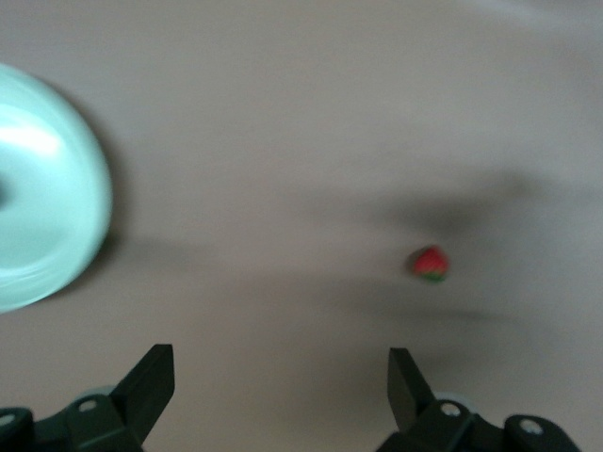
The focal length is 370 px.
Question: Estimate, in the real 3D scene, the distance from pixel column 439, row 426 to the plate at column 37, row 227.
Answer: Roughly 337 mm.

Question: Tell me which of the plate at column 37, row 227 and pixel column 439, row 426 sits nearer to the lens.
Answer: Should be pixel column 439, row 426.

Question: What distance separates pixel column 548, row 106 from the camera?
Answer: Somewhere near 369 mm.

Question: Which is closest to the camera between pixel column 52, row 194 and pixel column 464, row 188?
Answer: Pixel column 52, row 194 sits closer.

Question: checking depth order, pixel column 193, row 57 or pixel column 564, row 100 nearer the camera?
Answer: It's pixel column 193, row 57.

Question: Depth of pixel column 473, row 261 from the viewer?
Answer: Maybe 384 mm.

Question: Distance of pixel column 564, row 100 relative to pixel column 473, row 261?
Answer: I get 188 mm.

